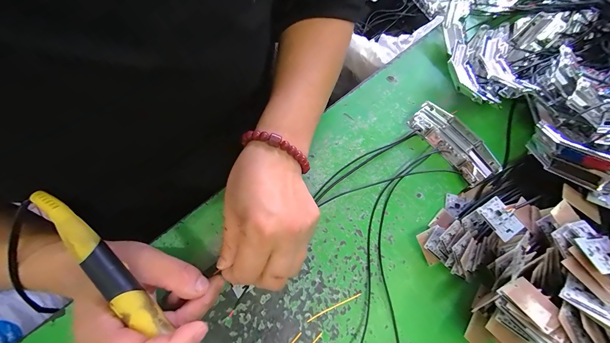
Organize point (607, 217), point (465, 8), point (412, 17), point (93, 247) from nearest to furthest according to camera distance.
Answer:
point (93, 247) < point (607, 217) < point (465, 8) < point (412, 17)

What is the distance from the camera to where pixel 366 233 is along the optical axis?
0.848 ft

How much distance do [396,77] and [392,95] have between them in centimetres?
2.9

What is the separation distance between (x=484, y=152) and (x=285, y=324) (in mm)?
259

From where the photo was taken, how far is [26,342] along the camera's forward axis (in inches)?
8.71

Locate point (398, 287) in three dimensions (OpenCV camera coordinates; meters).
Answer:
(0.086, 0.107, 0.241)

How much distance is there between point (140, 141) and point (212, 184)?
8.7 cm

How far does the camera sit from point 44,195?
174mm

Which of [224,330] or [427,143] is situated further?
[427,143]

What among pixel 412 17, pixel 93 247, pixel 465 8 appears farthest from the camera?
pixel 412 17

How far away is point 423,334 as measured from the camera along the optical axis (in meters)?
0.228

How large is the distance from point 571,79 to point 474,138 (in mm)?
93

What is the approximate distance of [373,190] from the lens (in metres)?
0.275

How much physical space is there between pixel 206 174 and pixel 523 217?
318mm

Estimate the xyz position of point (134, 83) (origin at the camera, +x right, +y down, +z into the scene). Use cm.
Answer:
(-18.4, -9.5, 28.0)

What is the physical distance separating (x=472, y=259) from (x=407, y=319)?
7.8 cm

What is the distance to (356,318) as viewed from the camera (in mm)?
231

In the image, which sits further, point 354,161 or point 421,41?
point 421,41

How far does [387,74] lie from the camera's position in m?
0.335

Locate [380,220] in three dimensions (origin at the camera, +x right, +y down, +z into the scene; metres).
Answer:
(0.077, 0.049, 0.263)

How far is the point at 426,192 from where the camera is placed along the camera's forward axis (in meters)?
0.274

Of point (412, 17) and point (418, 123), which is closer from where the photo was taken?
point (418, 123)

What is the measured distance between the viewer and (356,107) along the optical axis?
31.3 centimetres
